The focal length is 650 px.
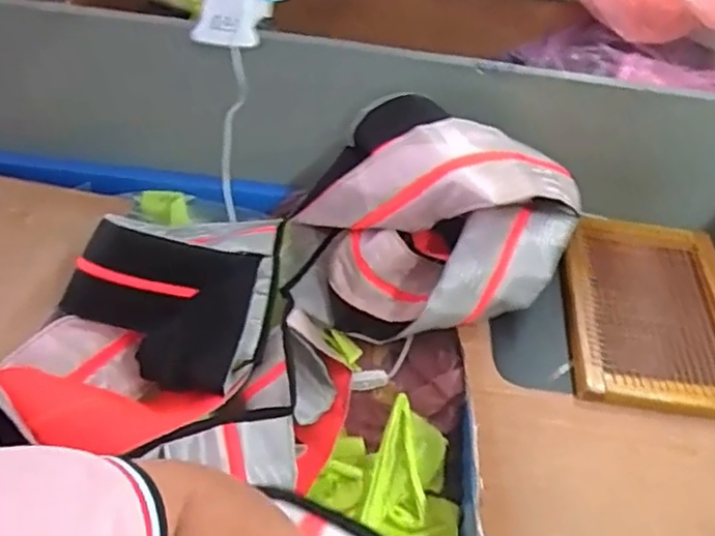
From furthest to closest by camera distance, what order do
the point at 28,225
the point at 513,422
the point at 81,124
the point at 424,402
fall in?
the point at 81,124 → the point at 28,225 → the point at 424,402 → the point at 513,422

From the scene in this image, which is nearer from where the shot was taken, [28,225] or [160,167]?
[28,225]

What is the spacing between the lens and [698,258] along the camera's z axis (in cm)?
91.7

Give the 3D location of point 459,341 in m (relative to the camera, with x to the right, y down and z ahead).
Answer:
(0.130, 0.093, 0.824)

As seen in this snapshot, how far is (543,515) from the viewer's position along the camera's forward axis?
0.67 metres

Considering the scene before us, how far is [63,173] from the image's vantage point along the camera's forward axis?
3.305 ft

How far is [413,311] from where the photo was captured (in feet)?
2.83

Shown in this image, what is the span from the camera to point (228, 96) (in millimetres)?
905

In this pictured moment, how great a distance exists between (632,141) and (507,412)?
42.1cm

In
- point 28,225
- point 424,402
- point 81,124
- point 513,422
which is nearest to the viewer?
point 513,422

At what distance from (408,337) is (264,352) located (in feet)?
0.59

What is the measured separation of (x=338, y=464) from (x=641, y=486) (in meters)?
0.35

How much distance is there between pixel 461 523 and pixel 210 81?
0.64 metres

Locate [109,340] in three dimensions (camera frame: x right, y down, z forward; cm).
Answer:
(-29.3, 8.5, 82.1)

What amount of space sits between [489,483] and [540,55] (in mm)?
698

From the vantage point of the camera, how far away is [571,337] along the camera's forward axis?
0.80m

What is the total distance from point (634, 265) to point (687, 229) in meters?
0.14

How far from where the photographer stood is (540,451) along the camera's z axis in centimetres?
71.0

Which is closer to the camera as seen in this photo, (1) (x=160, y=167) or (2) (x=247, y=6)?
(2) (x=247, y=6)

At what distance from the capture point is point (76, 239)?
87.8cm

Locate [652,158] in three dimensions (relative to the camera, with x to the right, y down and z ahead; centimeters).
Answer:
(42.3, -15.6, 88.6)

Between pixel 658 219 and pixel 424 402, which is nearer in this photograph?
pixel 424 402

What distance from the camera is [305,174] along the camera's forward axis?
0.97 meters
